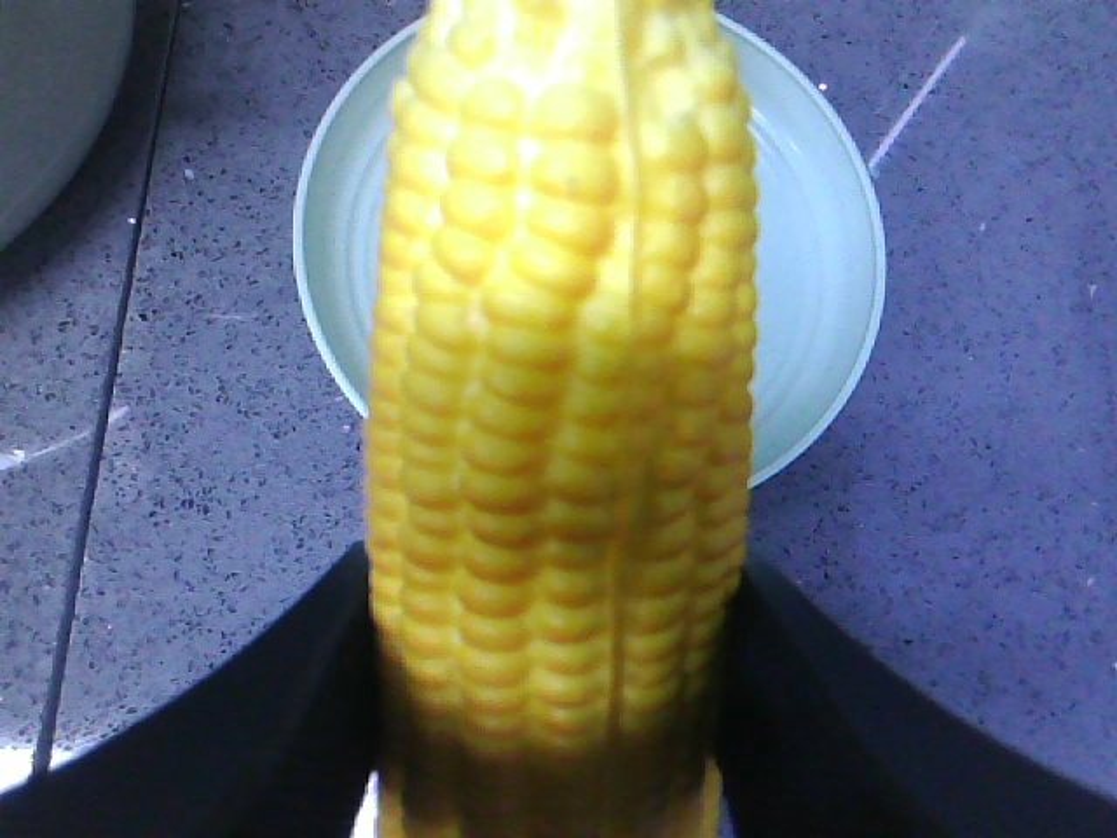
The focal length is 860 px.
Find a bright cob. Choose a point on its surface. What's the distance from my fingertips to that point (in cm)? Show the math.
Where the fingertips would meet: at (561, 605), depth: about 12.0 cm
Bright cob: at (561, 446), depth: about 8.4 cm
Ahead = object depth - fingertip depth = 8.4 - 12.0 = -3.6 cm
Right of the fingertips: about 0.0 cm
Down from the fingertips: about -2.5 cm
Straight-line distance = sqrt(ahead^2 + right^2 + down^2) = sqrt((-3.6)^2 + 0.0^2 + (-2.5)^2) = 4.4 cm
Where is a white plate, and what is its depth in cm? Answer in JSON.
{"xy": [821, 261], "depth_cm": 30.9}
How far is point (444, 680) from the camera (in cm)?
9.3
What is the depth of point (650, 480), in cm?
8.7
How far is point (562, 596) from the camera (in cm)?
8.9
